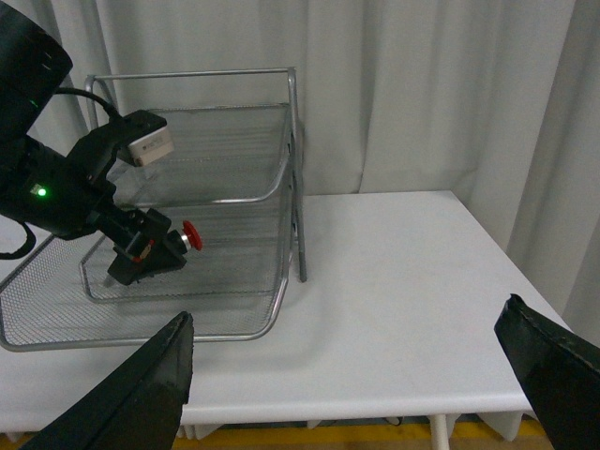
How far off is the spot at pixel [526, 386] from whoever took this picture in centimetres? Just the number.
8.9
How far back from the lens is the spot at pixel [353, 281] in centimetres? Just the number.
52.5
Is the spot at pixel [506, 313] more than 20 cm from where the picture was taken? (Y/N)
N
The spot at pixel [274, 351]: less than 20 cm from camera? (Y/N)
N
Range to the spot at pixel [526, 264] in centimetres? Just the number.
77.1
